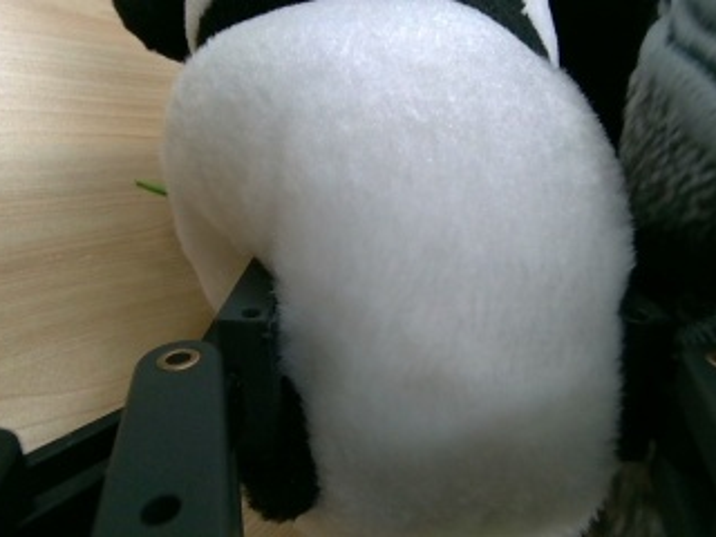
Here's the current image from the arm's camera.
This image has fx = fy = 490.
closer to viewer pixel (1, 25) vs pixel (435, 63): pixel (435, 63)
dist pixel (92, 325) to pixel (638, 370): 0.184 m
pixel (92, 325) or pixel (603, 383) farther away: pixel (92, 325)
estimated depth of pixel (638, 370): 0.076 m
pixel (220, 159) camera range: 0.090 m
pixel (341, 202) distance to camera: 0.076 m
